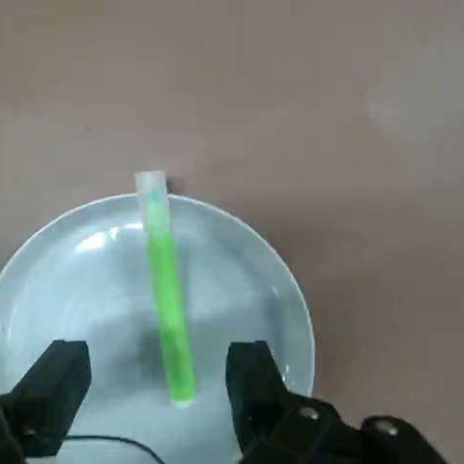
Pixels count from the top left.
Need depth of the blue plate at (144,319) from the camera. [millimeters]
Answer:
218 mm.
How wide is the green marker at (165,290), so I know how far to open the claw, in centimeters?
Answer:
1.7 cm.
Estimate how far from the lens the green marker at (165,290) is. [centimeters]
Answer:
20.9 cm.
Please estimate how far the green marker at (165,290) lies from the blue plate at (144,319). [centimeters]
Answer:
2.4 cm.
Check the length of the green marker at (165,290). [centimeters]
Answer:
13.6 cm.
